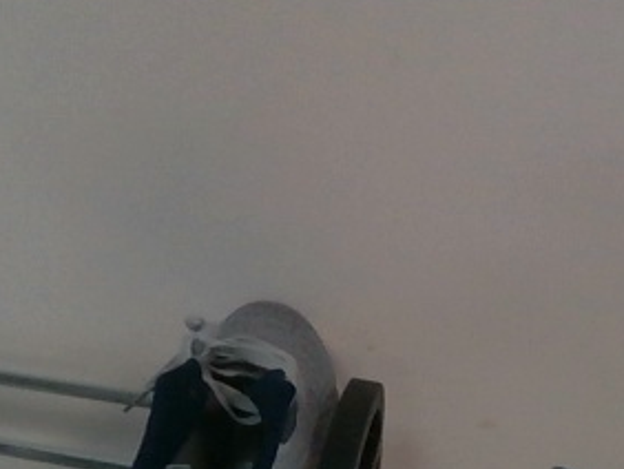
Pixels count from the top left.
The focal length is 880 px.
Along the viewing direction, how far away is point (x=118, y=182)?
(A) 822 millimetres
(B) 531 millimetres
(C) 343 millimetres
B
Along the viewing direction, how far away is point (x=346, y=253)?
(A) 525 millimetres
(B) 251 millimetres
A
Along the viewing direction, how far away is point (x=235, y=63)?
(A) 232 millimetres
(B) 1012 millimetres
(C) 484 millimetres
C
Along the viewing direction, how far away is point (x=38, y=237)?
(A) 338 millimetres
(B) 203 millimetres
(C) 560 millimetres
C
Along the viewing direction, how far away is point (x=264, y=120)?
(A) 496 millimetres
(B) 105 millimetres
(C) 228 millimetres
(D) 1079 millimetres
A
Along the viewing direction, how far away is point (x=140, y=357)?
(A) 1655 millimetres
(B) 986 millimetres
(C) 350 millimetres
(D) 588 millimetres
D
